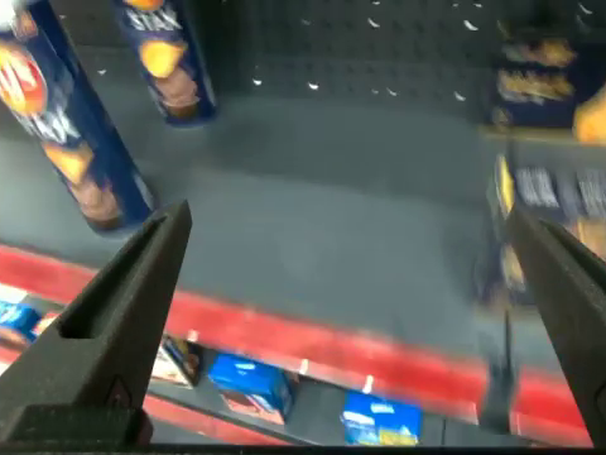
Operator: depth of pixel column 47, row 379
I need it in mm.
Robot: 69 mm
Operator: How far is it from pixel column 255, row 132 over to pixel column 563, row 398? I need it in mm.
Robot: 378 mm
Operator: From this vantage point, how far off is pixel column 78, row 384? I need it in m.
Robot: 0.068 m
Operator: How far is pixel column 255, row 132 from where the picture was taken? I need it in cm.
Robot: 47.0 cm
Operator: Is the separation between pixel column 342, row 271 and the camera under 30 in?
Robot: yes
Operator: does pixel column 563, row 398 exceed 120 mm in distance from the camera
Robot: yes
